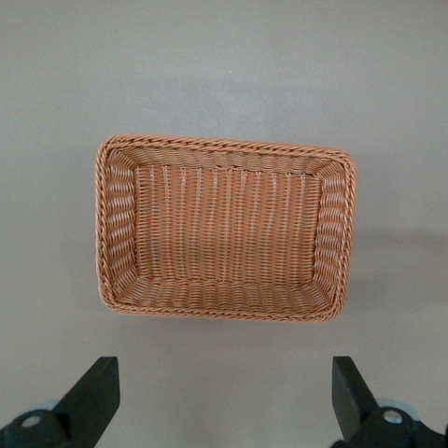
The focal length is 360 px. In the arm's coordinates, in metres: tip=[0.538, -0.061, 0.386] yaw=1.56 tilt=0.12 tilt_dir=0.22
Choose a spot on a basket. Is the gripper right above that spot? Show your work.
Basket: at (231, 229)
Going straight down, the gripper lands at: (235, 218)
Offset right in the picture ≈ -0.007 m
Offset up in the picture ≈ -0.016 m
Picture right, in the arm's axes = (cos(yaw), sin(yaw)) = (cos(1.56), sin(1.56)) = (0.011, 1.000)
Picture up, in the arm's axes = (-sin(yaw), cos(yaw)) = (-1.000, 0.011)
Move = offset right × picture right + offset up × picture up = -0.007 × (0.011, 1.000) + (-0.016) × (-1.000, 0.011) = (0.016, -0.007) m
Goal = tip + move = (0.538, -0.061) + (0.016, -0.007) = (0.554, -0.068) m
Distance to move = √(0.016² + (-0.007)²) = 0.017 m
Lined up (within 0.02 m)? 0.017 < 0.02, so yes
